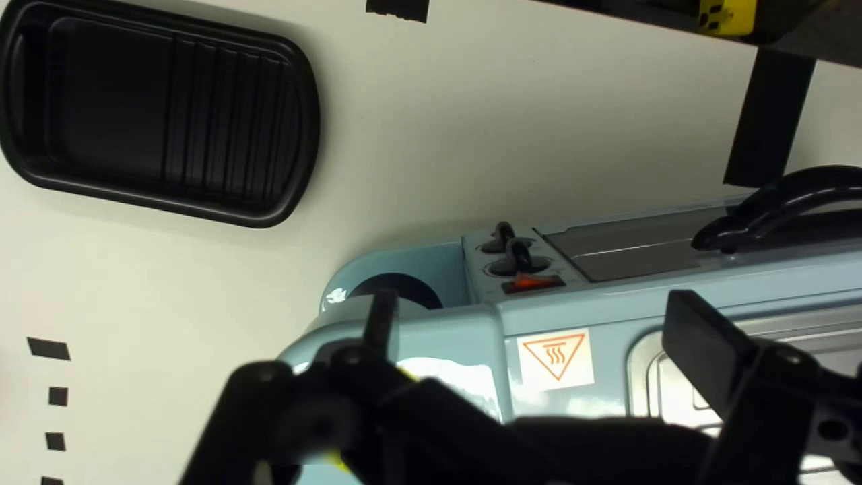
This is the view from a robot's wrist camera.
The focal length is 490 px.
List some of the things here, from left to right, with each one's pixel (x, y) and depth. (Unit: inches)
1. black plastic tray: [118, 102]; 16.4 in
2. light blue toaster oven: [566, 319]; 9.5 in

